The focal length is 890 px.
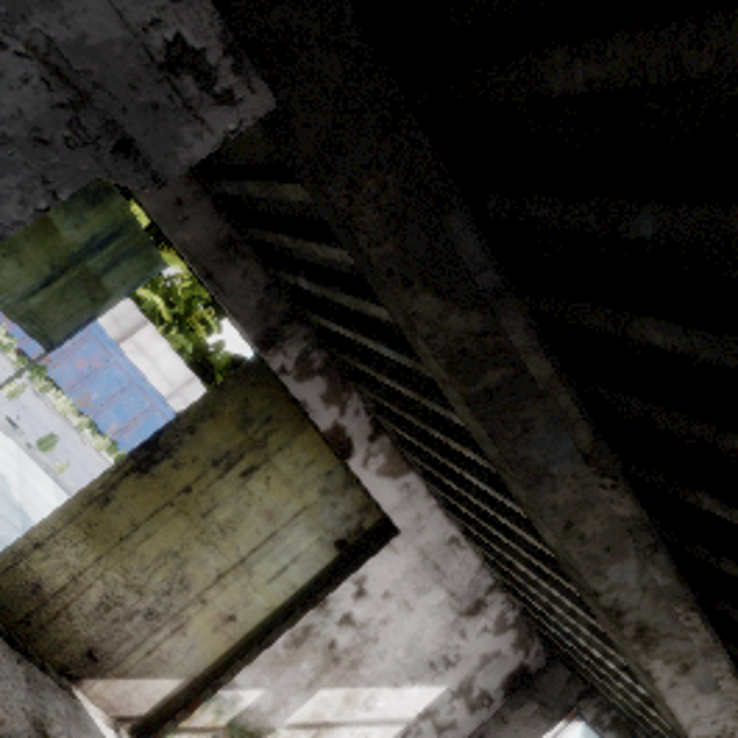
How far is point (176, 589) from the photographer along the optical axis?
1039 centimetres

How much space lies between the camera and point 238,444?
10329mm

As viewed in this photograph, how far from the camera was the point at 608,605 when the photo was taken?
4.44m

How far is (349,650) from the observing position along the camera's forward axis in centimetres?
1100

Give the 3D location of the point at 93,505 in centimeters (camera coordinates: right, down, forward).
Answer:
(-288, 151, 990)

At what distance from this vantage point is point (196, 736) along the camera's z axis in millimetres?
10493

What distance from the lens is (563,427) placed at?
400 centimetres

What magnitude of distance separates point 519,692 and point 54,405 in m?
18.6

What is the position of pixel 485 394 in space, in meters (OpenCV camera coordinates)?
(0.54, 0.13, 3.92)

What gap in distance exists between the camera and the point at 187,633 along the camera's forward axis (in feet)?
34.6

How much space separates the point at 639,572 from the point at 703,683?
3.10 ft

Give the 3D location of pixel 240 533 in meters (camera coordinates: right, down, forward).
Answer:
(-1.43, 1.96, 10.54)

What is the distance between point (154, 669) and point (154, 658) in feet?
0.46

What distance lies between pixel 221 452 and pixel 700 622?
22.1 ft

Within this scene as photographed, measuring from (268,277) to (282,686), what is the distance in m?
4.92

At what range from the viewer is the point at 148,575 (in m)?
10.3

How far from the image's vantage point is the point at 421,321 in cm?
377
